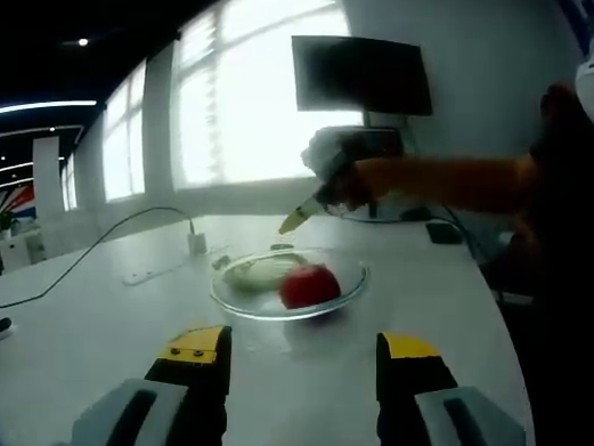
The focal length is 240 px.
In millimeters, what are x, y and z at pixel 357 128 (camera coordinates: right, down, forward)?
(273, -432, 1016)

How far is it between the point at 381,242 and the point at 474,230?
87.1 centimetres

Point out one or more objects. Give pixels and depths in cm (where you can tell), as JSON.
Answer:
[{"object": "orange sleeve", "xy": [452, 183]}, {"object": "green lid", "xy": [255, 272]}, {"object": "monitor", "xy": [360, 74], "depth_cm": 89.3}, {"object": "red tomato", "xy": [310, 286], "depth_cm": 25.2}, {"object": "clear glass container", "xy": [289, 302]}]

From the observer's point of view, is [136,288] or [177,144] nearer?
[136,288]

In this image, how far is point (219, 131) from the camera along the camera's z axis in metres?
1.828

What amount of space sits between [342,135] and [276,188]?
74.6 centimetres

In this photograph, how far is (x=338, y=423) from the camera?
0.400 ft

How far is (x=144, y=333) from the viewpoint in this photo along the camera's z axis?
228 millimetres

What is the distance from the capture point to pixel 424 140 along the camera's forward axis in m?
1.080

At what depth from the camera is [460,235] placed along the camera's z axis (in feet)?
1.715

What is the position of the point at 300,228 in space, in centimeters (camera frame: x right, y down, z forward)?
(1.1, 1.8, 78.6)

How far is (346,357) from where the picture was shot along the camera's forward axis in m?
0.195

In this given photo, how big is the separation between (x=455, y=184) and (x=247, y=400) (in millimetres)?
407

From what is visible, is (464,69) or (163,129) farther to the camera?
(163,129)

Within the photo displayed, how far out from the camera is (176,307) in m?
0.299

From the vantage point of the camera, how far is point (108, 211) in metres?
3.144

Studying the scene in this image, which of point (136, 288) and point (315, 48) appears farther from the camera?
point (315, 48)

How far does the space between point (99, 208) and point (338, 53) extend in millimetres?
4620
